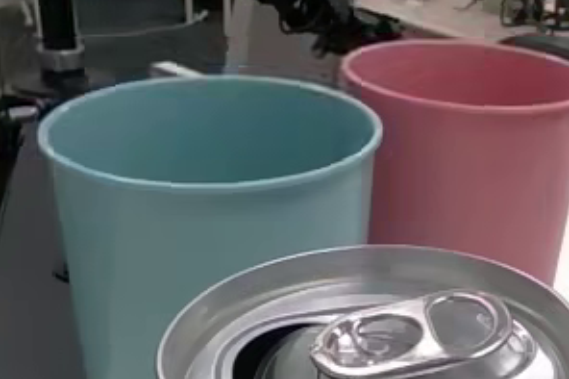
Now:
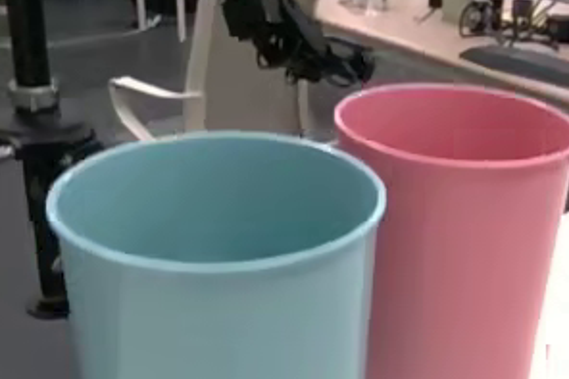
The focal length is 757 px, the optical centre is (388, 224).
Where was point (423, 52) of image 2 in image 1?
[463, 40]
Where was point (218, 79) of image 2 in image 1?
[257, 64]
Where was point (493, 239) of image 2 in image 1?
[498, 187]
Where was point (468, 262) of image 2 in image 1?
[472, 210]
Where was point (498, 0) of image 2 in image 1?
out of view
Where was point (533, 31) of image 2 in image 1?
out of view
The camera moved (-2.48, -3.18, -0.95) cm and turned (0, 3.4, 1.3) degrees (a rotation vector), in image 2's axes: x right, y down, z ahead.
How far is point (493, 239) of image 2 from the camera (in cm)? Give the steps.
Match in image 1: (498, 187)
Lens distortion: small
With the camera's turn undone = (498, 187) rotated by (0, -3.4, -1.3) degrees = (452, 185)
Disparity in y = 185 - 239 = -54 px
Pixels from centre = 185 - 224 = -39 px
Depth = (focal length · move down - pixels from centre · move ahead) / disparity = (757 · (-3.18) - (-39) · (-0.95)) / (-54) = (-2407.26 - 37.05) / (-54) = -2444.31 / (-54) = 45.3 cm
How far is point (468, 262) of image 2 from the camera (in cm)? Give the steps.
Match in image 1: (472, 210)
Lens distortion: small
With the camera's turn undone = (472, 210) rotated by (0, -3.4, -1.3) degrees = (426, 209)
Disparity in y = 209 - 262 = -53 px
Pixels from centre = 209 - 224 = -15 px
Depth = (focal length · move down - pixels from centre · move ahead) / disparity = (757 · (-3.18) - (-15) · (-0.95)) / (-53) = (-2407.26 - 14.25) / (-53) = -2421.51 / (-53) = 45.7 cm
